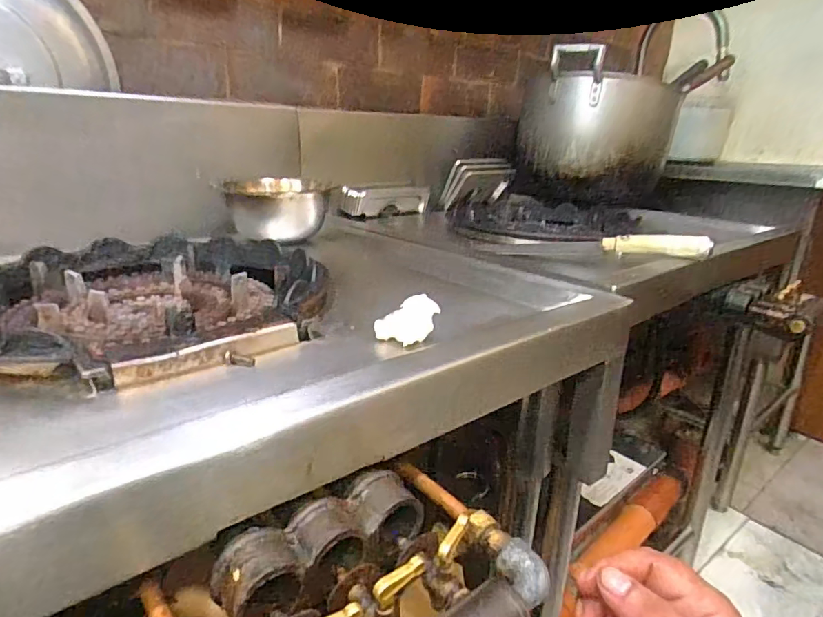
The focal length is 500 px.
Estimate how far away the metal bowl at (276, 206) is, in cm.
72.8
